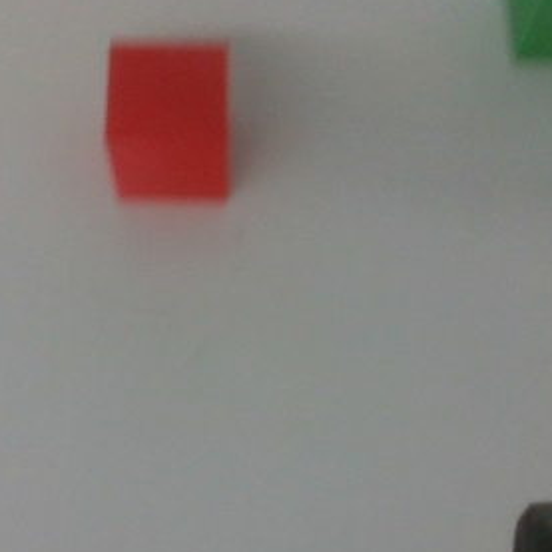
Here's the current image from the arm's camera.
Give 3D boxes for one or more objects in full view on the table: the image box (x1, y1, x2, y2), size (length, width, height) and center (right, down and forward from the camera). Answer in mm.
1. red cube: [106, 42, 229, 199], [48, 47, 51], [-44, -61, 388] mm

